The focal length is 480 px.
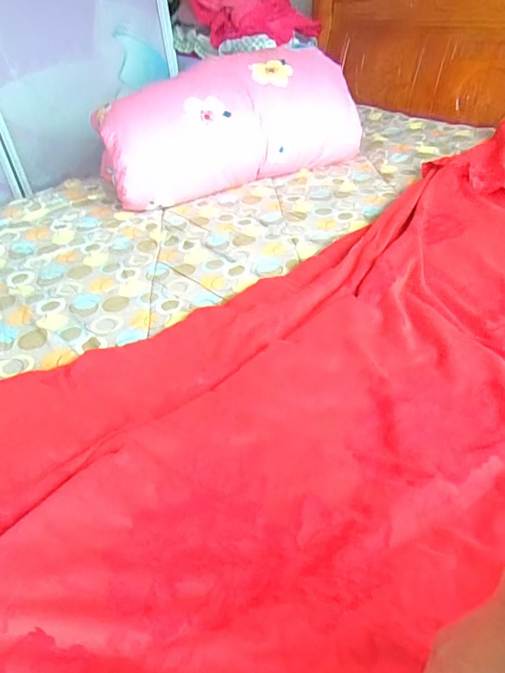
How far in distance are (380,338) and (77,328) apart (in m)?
0.606

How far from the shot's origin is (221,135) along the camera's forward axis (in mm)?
1389

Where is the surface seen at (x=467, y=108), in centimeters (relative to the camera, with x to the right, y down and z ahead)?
(79.7, -84.5, 177.0)

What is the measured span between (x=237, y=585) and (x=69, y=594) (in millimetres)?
187

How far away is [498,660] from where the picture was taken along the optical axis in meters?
0.339

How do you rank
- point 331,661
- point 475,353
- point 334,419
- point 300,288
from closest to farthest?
point 331,661 → point 334,419 → point 475,353 → point 300,288

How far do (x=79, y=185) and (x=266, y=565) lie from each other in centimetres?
137.8

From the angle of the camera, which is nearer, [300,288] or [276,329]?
[276,329]

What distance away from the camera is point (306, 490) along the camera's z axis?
64.8 centimetres

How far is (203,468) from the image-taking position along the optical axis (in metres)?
0.674

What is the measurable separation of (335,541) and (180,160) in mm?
1160

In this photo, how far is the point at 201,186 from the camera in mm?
1465

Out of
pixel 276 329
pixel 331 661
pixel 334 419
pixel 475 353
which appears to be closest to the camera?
pixel 331 661

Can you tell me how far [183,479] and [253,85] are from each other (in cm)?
122.3

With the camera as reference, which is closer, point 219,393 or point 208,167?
point 219,393

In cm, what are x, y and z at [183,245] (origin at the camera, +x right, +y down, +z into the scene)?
(-18.2, -24.0, 126.0)

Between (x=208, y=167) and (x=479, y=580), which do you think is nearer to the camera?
(x=479, y=580)

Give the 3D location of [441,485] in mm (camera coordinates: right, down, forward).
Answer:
(246, 193, 620)

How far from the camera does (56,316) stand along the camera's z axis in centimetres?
101.7

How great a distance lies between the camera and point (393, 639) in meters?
0.451

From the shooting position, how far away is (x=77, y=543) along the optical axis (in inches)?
22.80

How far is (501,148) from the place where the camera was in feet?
4.798

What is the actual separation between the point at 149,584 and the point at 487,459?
0.456 meters
